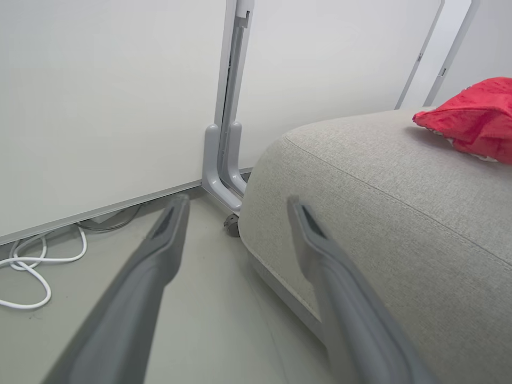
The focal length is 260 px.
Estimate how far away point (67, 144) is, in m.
0.476
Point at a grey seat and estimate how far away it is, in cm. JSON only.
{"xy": [413, 224], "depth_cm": 27.7}
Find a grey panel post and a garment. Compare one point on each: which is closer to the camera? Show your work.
Grey panel post: at (226, 134), depth ≈ 72.1 cm
Garment: at (493, 122), depth ≈ 31.3 cm
Depths: 31.3 < 72.1
Closer to the camera: garment
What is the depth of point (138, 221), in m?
0.678
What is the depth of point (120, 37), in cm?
44.7
